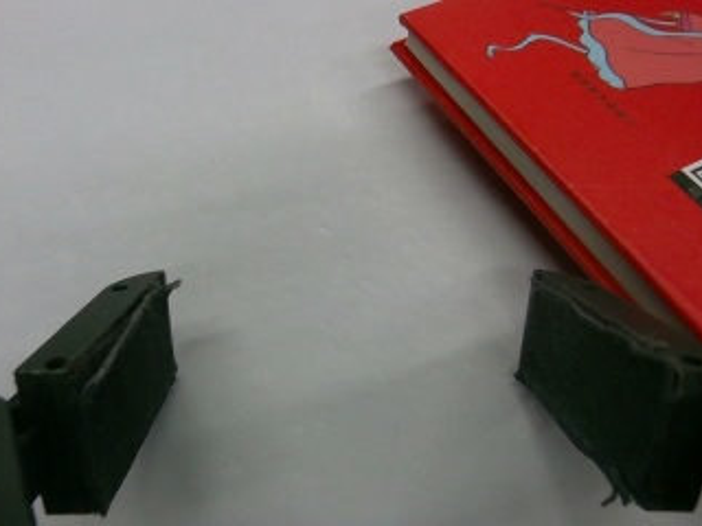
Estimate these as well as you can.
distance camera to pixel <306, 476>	95 millimeters
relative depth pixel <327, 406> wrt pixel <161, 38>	-48 millimeters
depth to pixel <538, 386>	94 millimeters
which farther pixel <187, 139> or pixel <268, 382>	pixel <187, 139>
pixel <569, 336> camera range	81 millimeters
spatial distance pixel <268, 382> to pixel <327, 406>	14 millimeters
